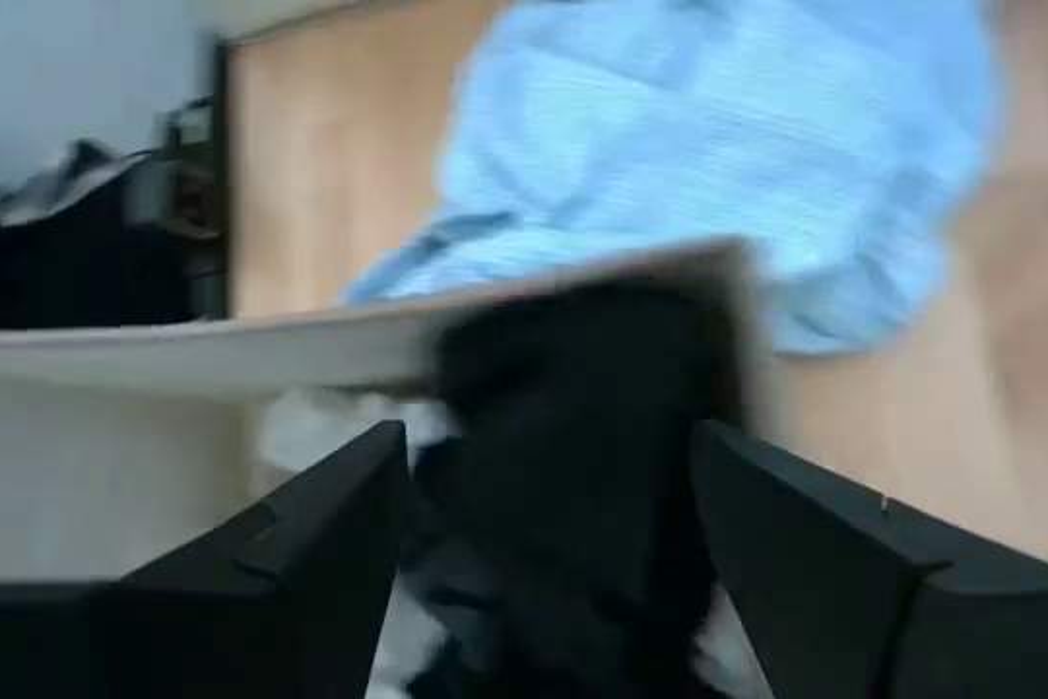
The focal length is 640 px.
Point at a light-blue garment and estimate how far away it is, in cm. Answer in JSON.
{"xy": [779, 123], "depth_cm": 33.8}
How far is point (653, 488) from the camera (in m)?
0.19
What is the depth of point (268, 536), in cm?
6.6
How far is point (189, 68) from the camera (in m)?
0.47
